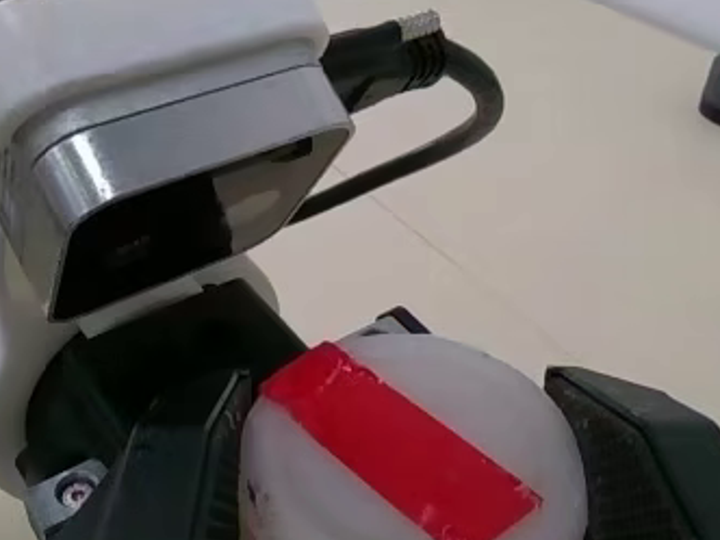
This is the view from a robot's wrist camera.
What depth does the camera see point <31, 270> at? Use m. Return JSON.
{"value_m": 0.12}
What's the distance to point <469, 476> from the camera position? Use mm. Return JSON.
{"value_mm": 86}
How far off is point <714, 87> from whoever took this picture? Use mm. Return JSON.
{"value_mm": 631}
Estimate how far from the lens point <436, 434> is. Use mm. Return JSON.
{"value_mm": 89}
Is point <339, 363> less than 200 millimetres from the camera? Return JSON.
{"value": true}
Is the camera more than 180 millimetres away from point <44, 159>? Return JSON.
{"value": false}
